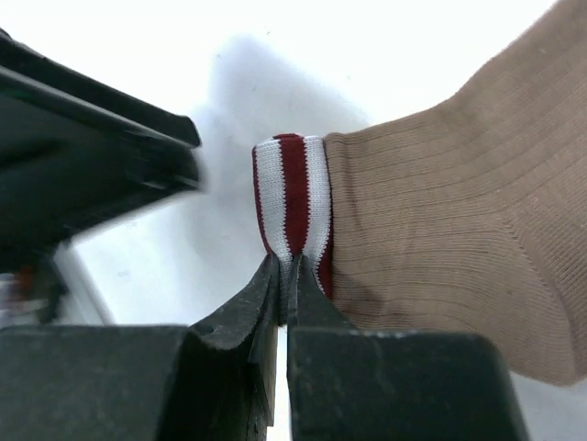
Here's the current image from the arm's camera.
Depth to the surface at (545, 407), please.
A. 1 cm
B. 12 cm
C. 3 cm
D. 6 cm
B. 12 cm
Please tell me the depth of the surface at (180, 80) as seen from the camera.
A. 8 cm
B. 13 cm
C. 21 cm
C. 21 cm
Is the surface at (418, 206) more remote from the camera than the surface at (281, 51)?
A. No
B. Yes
A. No
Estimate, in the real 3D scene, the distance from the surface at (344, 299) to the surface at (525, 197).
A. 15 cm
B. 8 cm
B. 8 cm
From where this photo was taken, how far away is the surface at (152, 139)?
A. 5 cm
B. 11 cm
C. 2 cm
B. 11 cm
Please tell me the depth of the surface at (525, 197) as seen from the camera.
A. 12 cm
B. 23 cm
A. 12 cm
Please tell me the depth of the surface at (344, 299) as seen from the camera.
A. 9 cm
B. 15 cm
B. 15 cm
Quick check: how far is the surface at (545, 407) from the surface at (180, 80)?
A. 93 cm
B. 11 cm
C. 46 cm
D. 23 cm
D. 23 cm
